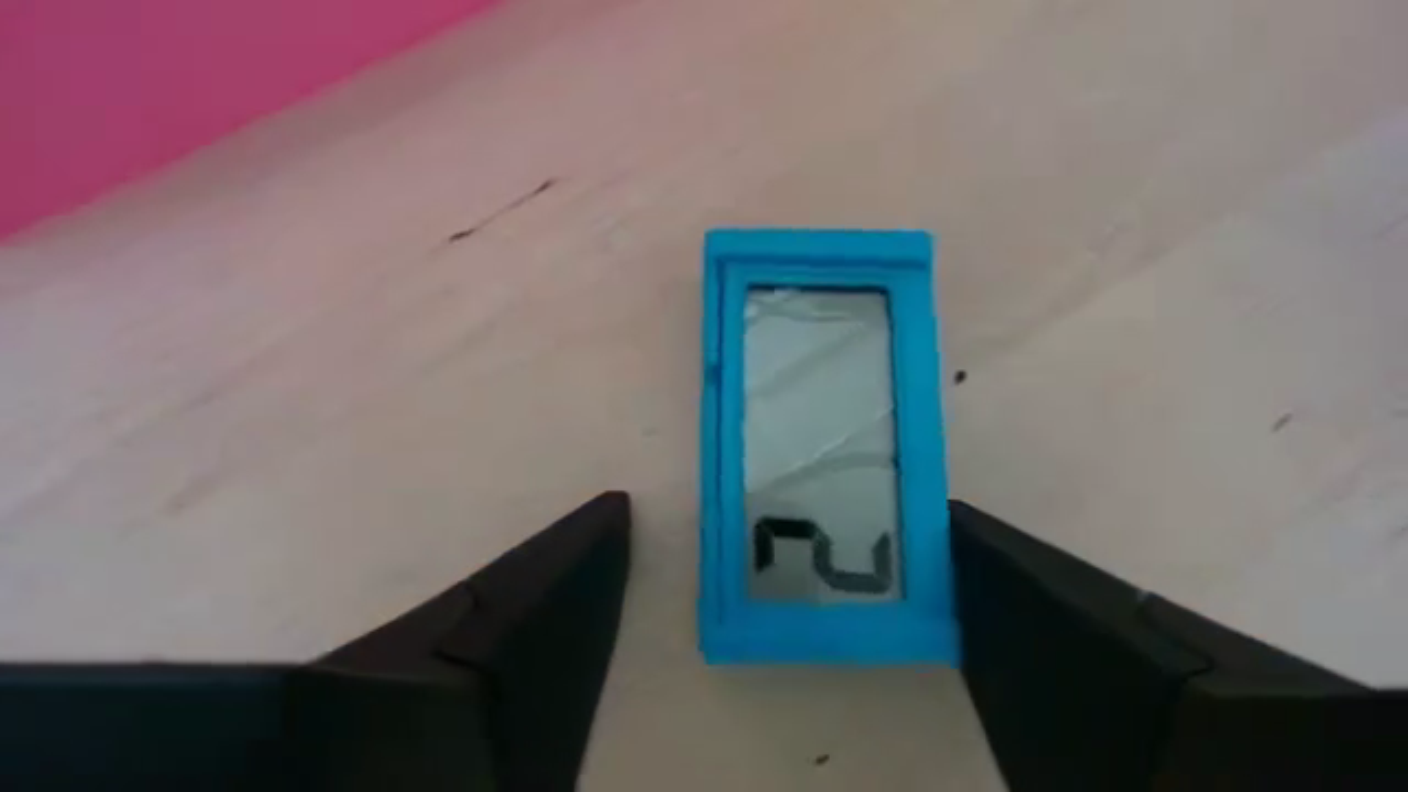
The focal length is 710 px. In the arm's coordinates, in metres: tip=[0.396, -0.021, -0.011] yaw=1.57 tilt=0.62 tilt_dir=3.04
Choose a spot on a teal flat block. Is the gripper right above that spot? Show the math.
Teal flat block: pixel (826, 441)
Spot straight below the gripper: (776, 527)
Gap right in the image ≈ 0.005 m
Gap up in the image ≈ 0.010 m
Image right, in the arm's axes = (cos(yaw), sin(yaw)) = (cos(1.57), sin(1.57)) = (0.001, 1.000)
Image up, in the arm's axes = (-sin(yaw), cos(yaw)) = (-1.000, 0.001)
Move = gap right · image right + gap up · image up = 0.005 · (0.001, 1.000) + 0.010 · (-1.000, 0.001) = (-0.010, 0.005) m
Target = tip + move = (0.396, -0.021) + (-0.010, 0.005) = (0.386, -0.016) m
Length of the move = √((-0.010)² + 0.005²) = 0.011 m
Lined up (within 0.02 m)? 0.011 < 0.02, so yes
